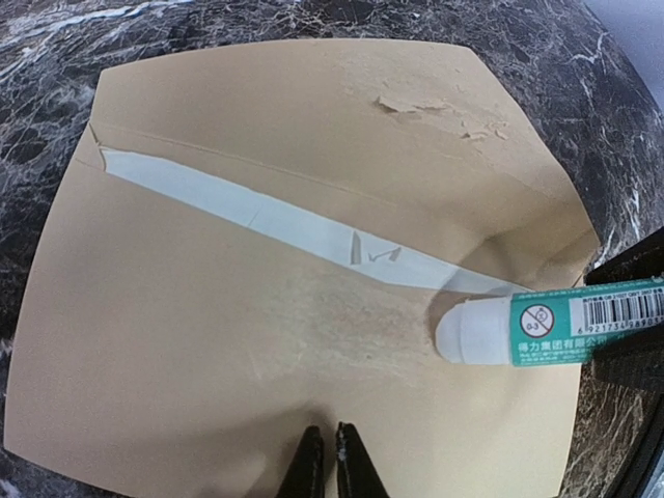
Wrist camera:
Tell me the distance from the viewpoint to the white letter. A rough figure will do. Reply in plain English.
The camera is 11cm from the white letter.

